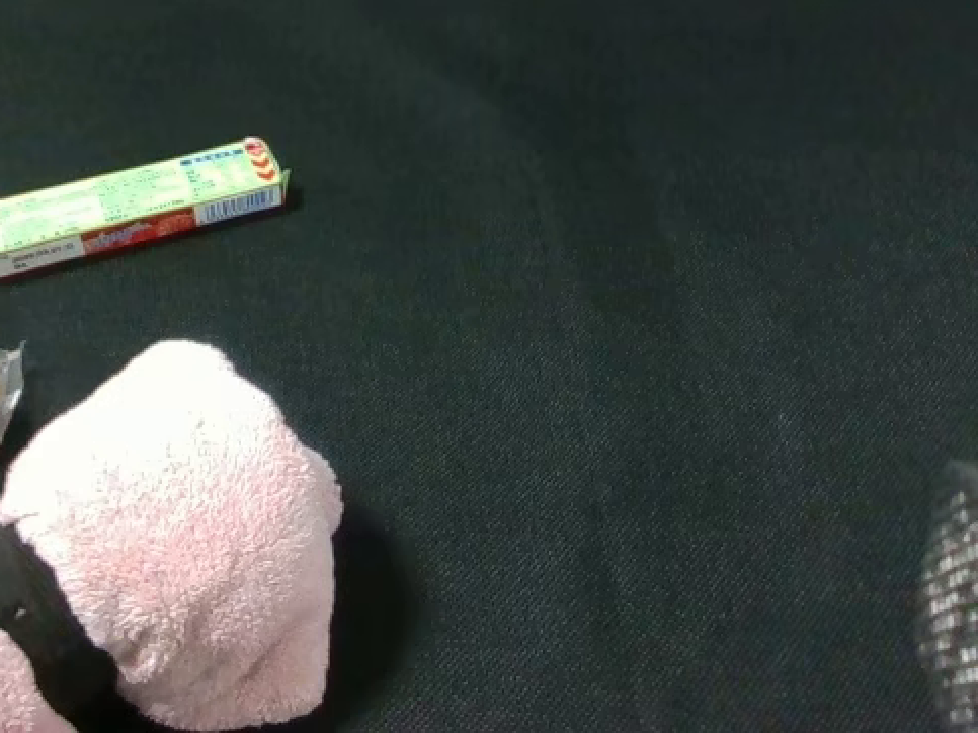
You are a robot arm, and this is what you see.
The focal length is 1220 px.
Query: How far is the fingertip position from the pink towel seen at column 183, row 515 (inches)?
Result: ~9.6 in.
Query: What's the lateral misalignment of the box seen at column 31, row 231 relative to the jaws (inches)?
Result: Left by 6.2 in.
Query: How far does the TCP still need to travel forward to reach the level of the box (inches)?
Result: ~14.5 in.
